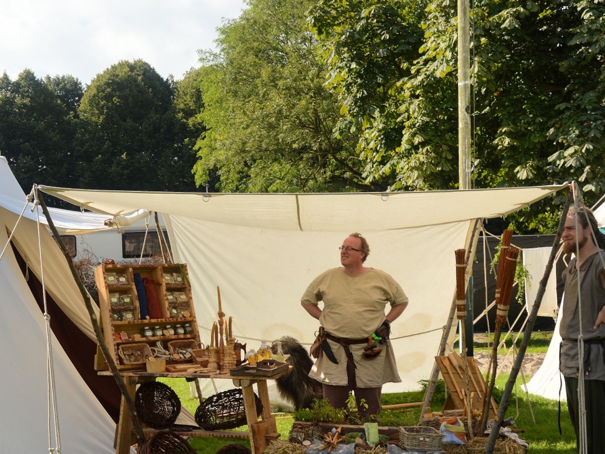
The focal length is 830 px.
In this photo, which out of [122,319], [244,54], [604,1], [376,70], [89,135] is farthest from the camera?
[89,135]

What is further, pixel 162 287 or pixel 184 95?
pixel 184 95

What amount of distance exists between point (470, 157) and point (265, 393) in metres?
5.65

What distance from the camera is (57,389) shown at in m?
5.01

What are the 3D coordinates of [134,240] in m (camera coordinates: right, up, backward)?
(-3.64, -0.28, -17.63)

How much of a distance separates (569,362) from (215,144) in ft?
63.5

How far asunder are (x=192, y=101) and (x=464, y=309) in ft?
95.7

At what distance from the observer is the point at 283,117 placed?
793 inches

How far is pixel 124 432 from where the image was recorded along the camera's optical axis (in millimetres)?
4697

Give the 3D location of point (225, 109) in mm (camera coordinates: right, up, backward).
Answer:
(-2251, 3408, -24042)

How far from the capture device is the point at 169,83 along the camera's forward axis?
117 ft

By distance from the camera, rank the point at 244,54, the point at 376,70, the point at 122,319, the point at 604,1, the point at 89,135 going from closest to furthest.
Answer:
the point at 122,319 → the point at 604,1 → the point at 376,70 → the point at 244,54 → the point at 89,135

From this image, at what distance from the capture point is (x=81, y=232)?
5.63 meters

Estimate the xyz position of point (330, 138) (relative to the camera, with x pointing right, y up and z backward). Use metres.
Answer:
(0.62, 2.06, -19.59)

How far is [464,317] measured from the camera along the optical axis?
565cm

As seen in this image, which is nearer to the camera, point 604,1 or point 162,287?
point 162,287

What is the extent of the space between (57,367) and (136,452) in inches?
33.2

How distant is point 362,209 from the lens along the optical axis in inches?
203

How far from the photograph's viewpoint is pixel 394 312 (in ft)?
17.9

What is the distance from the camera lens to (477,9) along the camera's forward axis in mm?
10823

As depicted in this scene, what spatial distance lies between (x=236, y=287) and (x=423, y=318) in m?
1.73

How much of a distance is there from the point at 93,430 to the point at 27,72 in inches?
1246

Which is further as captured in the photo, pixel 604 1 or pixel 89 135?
pixel 89 135
